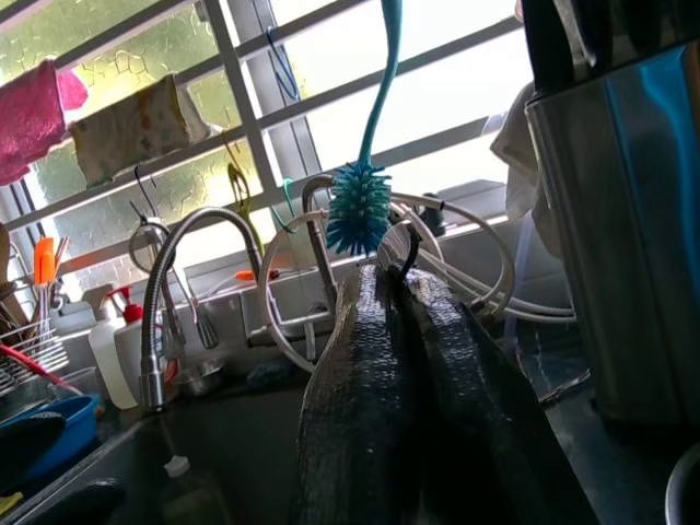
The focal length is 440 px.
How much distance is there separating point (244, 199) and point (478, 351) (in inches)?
24.47

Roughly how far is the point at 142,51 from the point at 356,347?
0.82 metres

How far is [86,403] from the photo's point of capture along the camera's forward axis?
2.096ft

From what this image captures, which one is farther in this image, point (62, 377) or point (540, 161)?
point (62, 377)

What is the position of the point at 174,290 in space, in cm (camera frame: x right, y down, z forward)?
(-28.0, 5.2, 69.4)

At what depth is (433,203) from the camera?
43.8 cm

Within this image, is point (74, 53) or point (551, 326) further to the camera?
point (74, 53)

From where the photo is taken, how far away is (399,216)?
52.3cm

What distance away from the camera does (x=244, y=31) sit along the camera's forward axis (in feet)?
2.13

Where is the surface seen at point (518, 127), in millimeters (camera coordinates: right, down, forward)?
(158, -121, 401)

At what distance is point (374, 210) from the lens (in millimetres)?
396

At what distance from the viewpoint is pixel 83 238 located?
0.81 metres

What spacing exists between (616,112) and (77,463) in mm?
684

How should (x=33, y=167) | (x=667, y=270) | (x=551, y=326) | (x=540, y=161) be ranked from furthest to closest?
(x=33, y=167) > (x=551, y=326) > (x=540, y=161) > (x=667, y=270)

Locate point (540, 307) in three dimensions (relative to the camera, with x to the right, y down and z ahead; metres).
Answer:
(0.209, 0.054, 0.471)

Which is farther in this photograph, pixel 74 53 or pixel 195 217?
pixel 74 53

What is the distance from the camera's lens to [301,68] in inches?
25.26

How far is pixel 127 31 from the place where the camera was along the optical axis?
2.273ft

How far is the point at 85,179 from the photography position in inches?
28.77

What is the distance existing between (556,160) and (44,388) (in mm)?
807

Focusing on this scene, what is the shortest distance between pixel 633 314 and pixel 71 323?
862 mm

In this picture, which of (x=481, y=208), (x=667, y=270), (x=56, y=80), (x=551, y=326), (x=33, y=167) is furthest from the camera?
(x=33, y=167)

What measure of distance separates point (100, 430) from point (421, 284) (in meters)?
0.71
